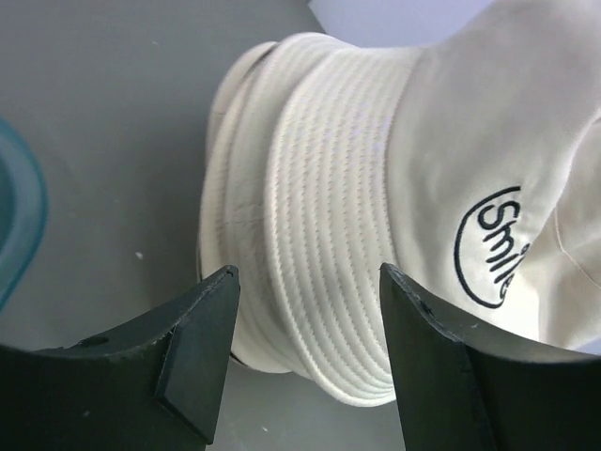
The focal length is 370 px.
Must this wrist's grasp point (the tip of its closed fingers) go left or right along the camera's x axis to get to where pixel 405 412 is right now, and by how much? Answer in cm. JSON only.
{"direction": "right", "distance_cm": 2.9}

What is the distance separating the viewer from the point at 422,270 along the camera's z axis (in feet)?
0.566

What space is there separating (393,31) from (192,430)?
723 millimetres

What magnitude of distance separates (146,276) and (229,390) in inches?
4.57

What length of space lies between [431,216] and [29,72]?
0.354 m

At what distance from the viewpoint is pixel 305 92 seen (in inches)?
7.81

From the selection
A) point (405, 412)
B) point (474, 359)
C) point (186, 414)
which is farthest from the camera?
point (405, 412)

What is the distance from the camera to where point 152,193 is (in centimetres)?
33.6

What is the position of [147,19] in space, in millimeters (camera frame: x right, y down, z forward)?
(-186, -244, 428)

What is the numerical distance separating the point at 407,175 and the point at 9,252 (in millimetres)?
201

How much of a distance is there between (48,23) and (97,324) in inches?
11.50

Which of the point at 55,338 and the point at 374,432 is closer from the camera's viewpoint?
the point at 55,338

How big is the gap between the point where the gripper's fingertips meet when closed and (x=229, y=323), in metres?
0.037

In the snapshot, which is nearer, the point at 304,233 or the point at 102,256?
the point at 304,233

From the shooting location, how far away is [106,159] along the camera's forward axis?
1.059 ft

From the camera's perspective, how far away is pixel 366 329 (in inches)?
7.01

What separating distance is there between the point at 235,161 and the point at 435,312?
5.56 inches

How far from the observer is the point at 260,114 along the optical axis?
0.204 m

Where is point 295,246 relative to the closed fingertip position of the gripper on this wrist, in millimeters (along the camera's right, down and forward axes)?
(-6, -9, 28)

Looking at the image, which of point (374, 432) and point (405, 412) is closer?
point (405, 412)

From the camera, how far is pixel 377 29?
26.74 inches

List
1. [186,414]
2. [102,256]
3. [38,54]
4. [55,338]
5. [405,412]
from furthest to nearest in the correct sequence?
[38,54] → [102,256] → [55,338] → [405,412] → [186,414]

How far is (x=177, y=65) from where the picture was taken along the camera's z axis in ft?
1.395

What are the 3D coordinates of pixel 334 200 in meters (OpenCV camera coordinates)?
(0.014, -0.013, 0.181)

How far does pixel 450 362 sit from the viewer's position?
73 mm

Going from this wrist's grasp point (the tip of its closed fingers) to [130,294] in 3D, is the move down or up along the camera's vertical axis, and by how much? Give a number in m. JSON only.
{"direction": "down", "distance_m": 0.034}

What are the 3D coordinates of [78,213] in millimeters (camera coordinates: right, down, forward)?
(-180, -10, 289)
